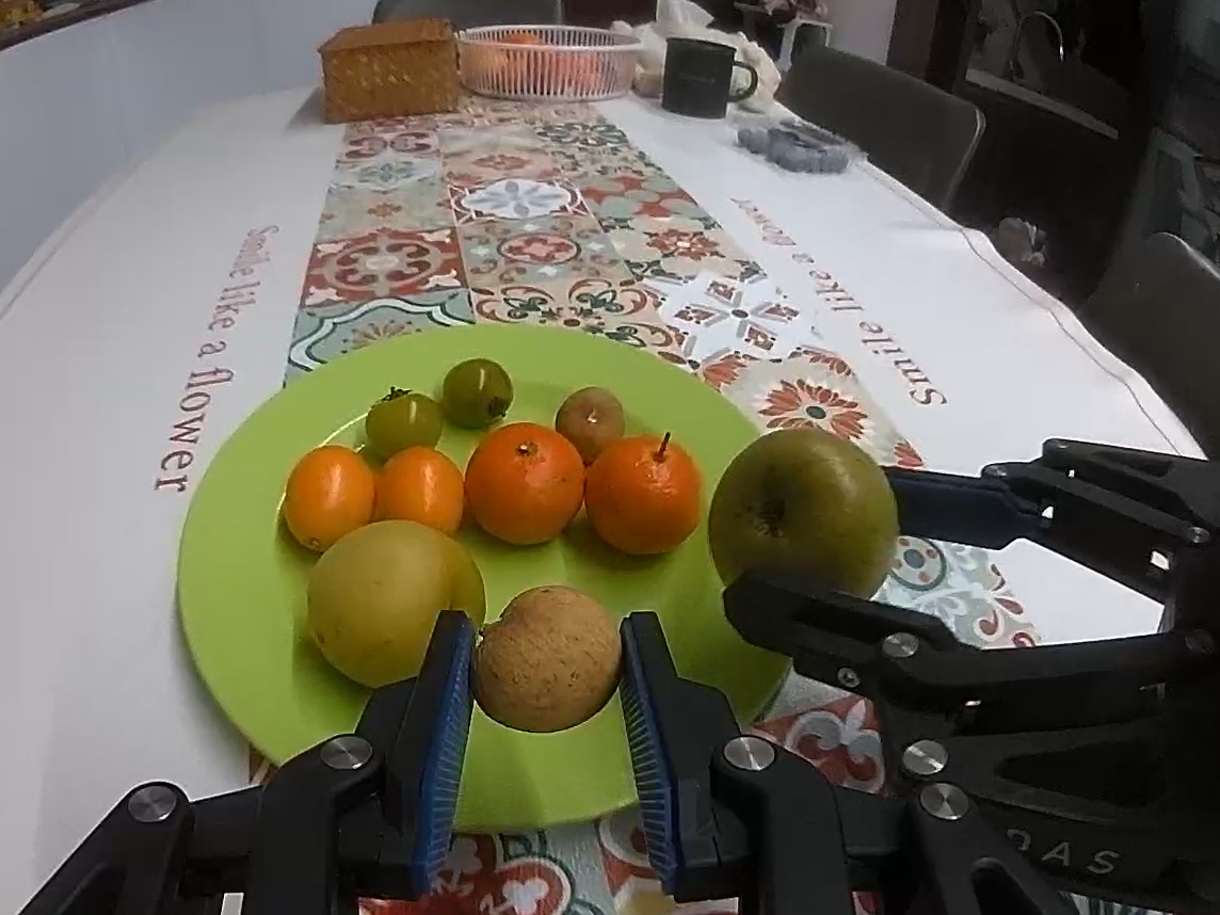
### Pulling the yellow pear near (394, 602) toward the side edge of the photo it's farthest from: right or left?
right

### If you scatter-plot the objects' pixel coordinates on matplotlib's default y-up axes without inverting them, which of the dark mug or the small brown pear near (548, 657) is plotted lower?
the dark mug

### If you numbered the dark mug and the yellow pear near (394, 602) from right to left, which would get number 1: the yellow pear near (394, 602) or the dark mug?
the dark mug

